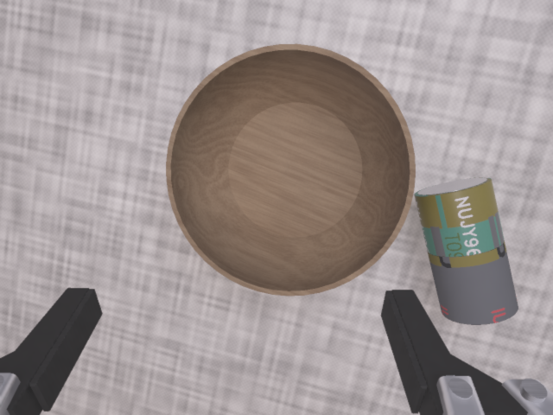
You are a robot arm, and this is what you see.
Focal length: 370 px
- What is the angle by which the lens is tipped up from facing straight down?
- 12°.
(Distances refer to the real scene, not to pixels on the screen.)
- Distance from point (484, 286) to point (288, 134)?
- 11.4 cm.
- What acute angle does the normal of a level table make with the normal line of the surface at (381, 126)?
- 67°.
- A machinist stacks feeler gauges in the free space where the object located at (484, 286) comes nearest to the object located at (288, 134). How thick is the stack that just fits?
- 1.1 cm.
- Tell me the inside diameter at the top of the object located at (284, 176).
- 10.1 cm.
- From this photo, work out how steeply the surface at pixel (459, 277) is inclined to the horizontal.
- 32°.
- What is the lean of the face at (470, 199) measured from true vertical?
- 83°.
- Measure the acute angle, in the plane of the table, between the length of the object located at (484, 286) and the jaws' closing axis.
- 74°.
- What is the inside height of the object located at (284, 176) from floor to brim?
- 3.7 cm.
